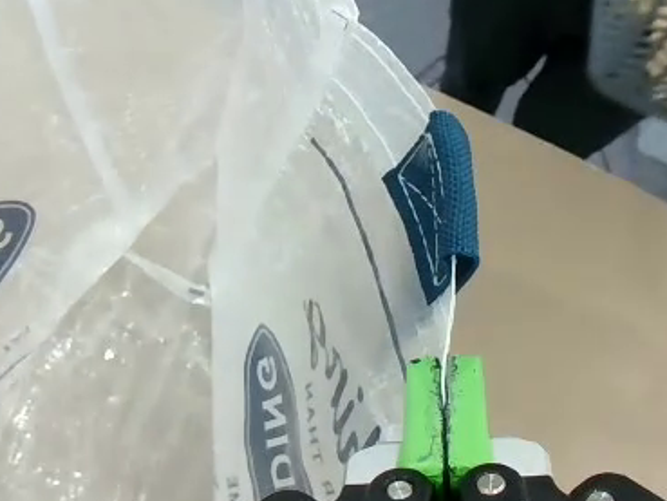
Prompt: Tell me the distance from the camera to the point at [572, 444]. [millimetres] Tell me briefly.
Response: 410 mm or so.

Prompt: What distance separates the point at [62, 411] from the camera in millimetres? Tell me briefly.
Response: Estimated at 357 mm.

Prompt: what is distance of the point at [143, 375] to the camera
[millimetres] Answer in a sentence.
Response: It's 375 mm away.

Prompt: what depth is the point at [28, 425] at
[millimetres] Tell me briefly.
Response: Roughly 349 mm from the viewpoint.

